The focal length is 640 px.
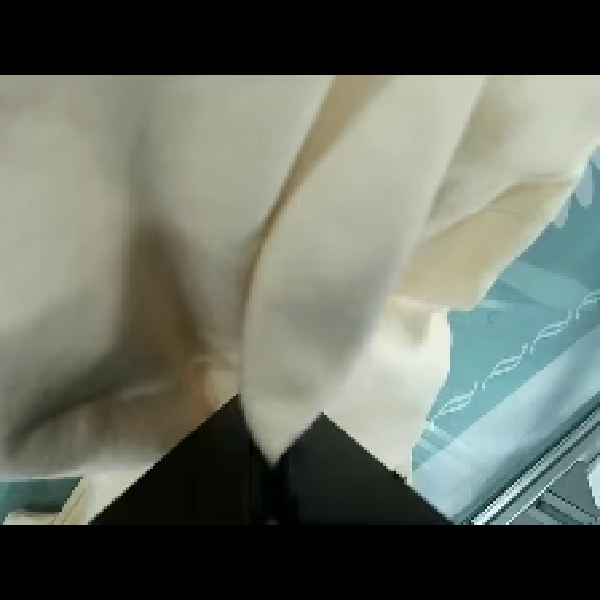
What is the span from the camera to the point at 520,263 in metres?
0.297

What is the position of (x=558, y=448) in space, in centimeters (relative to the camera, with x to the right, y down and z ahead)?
(15.5, 7.7, 35.9)

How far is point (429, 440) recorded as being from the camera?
0.976 ft

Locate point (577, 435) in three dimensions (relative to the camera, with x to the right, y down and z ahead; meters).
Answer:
(0.168, 0.071, 0.364)

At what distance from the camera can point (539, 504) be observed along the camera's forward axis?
14.39 inches

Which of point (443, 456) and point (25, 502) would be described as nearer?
point (25, 502)

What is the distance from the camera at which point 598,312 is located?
1.128ft

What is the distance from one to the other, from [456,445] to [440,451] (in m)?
0.012

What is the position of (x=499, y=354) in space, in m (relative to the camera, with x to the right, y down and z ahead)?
(0.106, 0.022, 0.311)

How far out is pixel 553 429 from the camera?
1.164ft

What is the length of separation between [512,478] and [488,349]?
0.087 m

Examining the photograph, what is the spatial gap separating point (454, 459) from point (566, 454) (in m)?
0.092

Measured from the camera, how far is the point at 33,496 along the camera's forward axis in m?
0.191

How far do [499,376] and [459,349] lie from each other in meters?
0.038

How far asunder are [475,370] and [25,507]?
0.670ft

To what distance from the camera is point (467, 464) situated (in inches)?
12.55

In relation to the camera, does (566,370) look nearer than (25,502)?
No

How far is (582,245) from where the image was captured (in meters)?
0.319

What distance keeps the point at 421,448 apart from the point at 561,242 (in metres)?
0.120

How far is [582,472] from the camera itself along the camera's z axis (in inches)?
14.82
